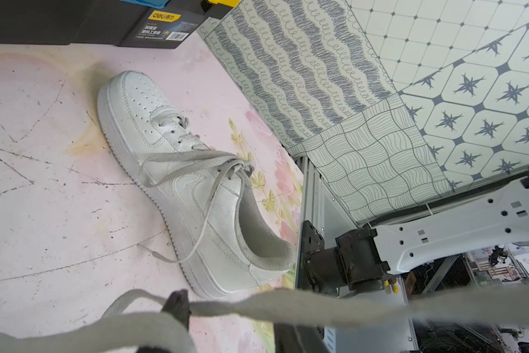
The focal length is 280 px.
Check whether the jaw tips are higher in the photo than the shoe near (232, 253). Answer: No.
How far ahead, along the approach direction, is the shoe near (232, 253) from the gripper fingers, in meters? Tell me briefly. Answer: Looking down the gripper's axis, the fingertips are behind the shoe near (232, 253) by 0.146 m.
